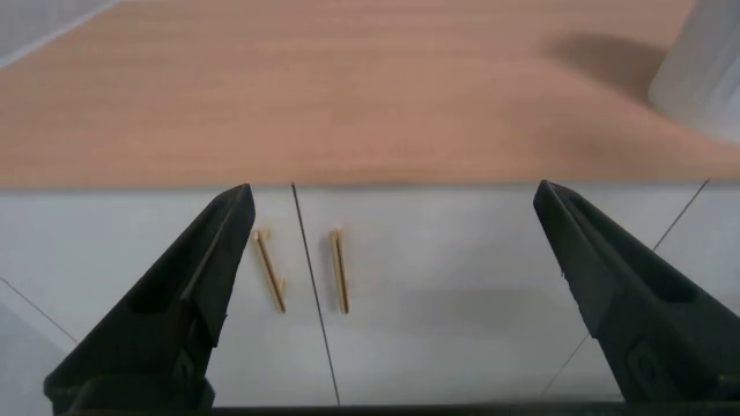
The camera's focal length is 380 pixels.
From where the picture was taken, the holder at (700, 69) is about 0.35 metres away.
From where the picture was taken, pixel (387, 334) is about 0.57 metres away.
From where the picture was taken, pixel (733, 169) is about 0.34 metres away.
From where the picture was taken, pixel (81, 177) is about 0.33 metres away.
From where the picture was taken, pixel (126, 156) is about 0.36 metres away.
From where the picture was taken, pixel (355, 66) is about 0.51 metres away.
